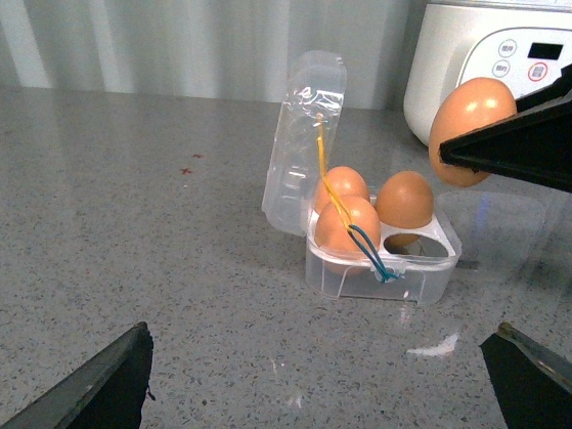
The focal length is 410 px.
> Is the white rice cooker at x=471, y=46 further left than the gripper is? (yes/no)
no
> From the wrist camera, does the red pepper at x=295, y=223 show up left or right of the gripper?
no red pepper in view
